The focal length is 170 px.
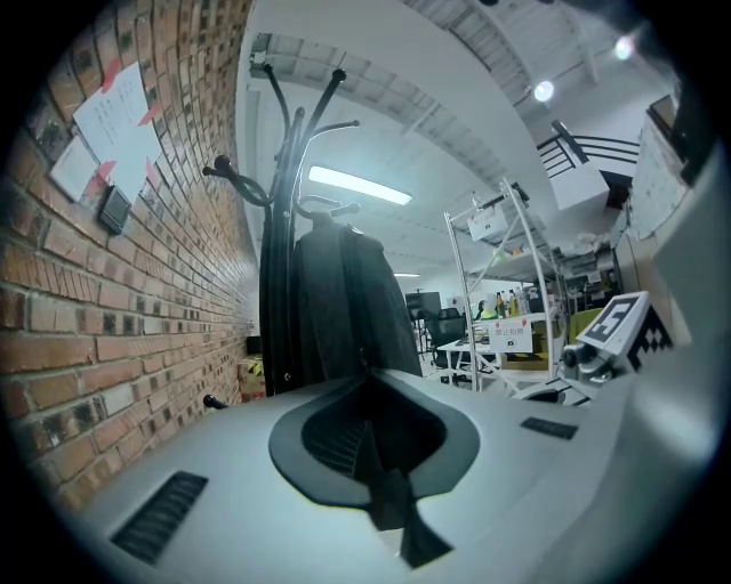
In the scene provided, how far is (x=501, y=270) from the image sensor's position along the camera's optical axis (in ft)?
4.309

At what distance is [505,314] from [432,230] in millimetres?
2749

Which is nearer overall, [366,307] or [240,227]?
[366,307]

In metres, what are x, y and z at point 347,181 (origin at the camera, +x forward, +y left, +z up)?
(1.498, 0.183, 1.037)

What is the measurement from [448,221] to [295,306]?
61.36 inches

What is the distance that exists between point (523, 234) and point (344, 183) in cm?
203.4

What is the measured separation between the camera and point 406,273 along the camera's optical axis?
13.900 ft

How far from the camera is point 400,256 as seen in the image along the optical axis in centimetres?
429.4

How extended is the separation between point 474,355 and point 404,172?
212.2cm

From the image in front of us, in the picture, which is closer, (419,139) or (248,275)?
(419,139)

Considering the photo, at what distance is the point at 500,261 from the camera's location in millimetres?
1051

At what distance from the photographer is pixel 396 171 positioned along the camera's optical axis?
186.1 cm

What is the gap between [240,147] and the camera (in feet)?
3.063

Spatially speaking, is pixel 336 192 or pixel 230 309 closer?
pixel 230 309

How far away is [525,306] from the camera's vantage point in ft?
3.271

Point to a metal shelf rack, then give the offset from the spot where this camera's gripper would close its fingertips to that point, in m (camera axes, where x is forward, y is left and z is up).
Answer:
[514, 321], offset (0.815, -0.966, -0.157)

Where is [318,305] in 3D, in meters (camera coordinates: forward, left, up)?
(0.137, 0.040, -0.013)

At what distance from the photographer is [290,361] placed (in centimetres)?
19.9
